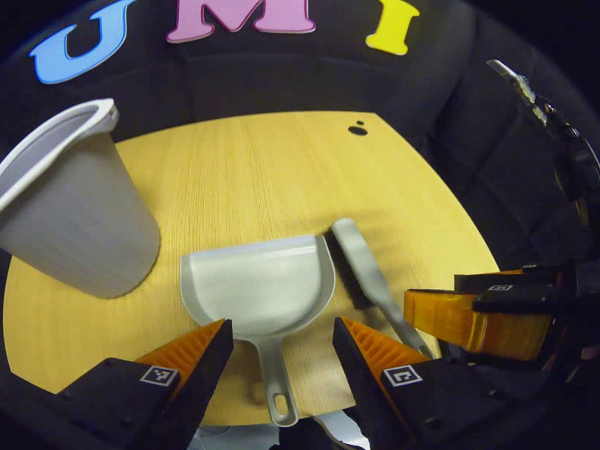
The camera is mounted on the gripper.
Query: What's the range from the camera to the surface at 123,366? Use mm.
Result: Around 59 mm.
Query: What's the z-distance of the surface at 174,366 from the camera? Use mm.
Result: Around 78 mm.
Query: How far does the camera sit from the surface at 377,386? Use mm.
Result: Around 71 mm.
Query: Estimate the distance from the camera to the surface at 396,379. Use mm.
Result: Around 67 mm.
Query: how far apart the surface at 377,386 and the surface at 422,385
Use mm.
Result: Around 20 mm.
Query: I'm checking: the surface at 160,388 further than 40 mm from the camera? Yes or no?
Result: Yes.
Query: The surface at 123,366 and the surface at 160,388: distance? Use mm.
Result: Around 24 mm.
